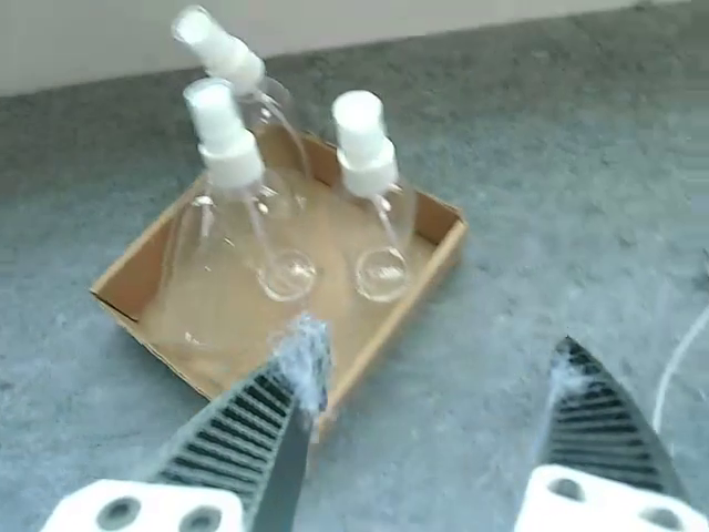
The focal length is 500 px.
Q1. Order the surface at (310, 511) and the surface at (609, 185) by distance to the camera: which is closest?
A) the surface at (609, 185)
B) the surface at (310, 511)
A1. B

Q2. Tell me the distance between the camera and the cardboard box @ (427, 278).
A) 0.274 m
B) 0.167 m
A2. A

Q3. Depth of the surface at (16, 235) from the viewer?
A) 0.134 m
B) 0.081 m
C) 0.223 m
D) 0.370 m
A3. D

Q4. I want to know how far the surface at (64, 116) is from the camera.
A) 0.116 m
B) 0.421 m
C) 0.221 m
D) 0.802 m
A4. B

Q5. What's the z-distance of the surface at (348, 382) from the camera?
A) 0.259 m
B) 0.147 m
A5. A

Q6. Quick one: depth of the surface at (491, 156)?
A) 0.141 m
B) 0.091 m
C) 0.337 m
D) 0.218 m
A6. C

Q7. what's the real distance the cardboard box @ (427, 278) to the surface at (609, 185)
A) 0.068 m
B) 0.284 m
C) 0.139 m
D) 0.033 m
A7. C

